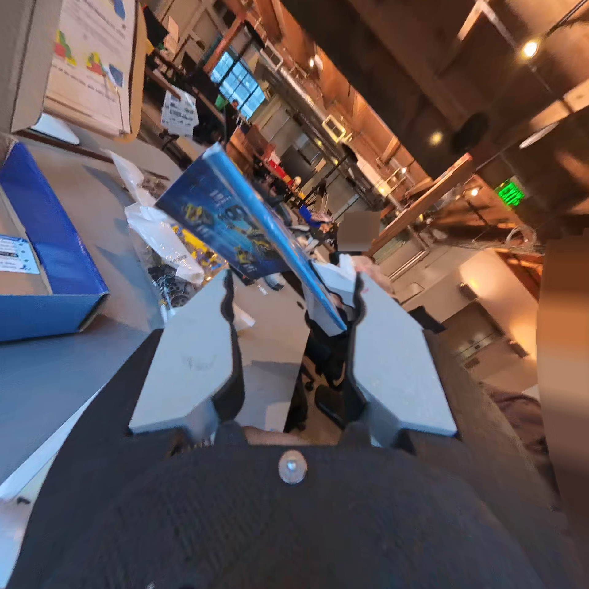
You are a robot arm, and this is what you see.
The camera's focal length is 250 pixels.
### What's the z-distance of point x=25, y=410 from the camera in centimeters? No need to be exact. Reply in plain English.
The depth at point x=25, y=410 is 18 centimetres.

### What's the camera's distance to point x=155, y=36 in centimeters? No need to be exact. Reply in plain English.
From where the picture was taken, point x=155, y=36 is about 332 centimetres away.

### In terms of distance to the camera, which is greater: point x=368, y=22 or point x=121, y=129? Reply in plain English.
Measured from the camera, the farther of point x=368, y=22 and point x=121, y=129 is point x=368, y=22.

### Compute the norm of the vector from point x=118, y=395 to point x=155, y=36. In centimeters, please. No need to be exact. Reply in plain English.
Point x=118, y=395 and point x=155, y=36 sit about 511 centimetres from each other.

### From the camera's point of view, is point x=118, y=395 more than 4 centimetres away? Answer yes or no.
yes

